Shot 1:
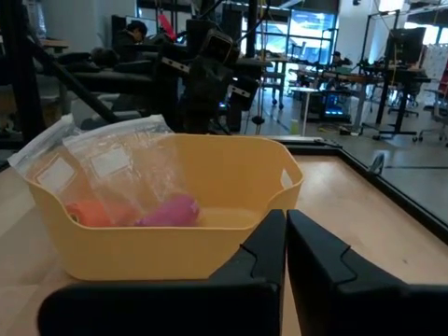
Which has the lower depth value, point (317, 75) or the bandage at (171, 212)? bandage at (171, 212)
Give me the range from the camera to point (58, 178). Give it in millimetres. 301
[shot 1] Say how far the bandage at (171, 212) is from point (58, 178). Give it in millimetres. 122
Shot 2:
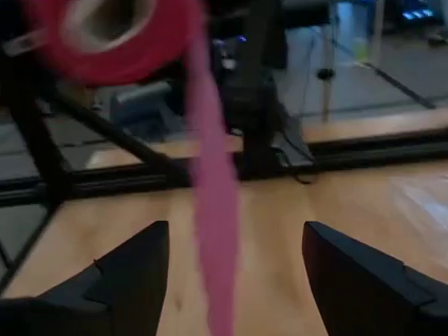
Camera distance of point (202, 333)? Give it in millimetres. 346
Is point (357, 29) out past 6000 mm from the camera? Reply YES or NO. NO
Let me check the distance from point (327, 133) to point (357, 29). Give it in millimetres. 3980
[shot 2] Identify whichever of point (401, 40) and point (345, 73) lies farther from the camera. point (401, 40)
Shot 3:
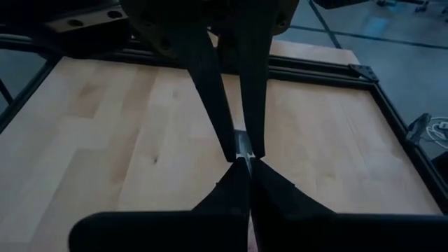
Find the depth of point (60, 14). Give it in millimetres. 105
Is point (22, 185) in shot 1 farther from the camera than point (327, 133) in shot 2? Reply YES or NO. NO
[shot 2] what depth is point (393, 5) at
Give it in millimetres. 4219
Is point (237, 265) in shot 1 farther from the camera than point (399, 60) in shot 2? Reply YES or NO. NO
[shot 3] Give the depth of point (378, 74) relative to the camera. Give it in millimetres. 2180
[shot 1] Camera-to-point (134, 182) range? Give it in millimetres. 351
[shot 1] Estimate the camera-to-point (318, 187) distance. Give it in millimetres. 574
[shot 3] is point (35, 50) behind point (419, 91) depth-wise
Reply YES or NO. NO
